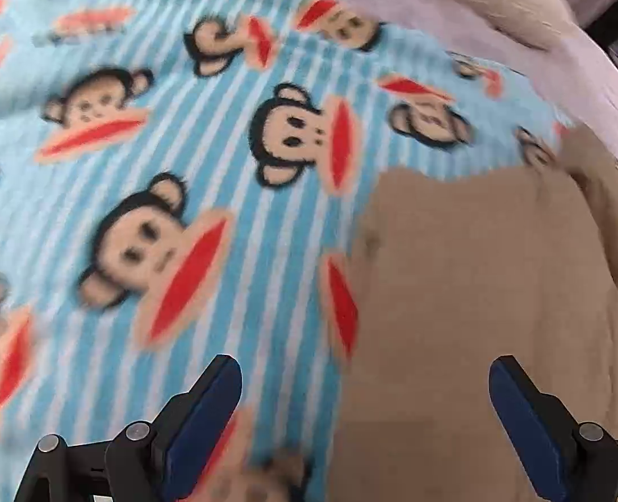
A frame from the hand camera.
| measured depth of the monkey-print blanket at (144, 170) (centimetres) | 17.3 |
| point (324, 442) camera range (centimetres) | 14.8 |
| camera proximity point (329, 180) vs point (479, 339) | point (479, 339) |
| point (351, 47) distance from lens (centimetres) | 25.8 |
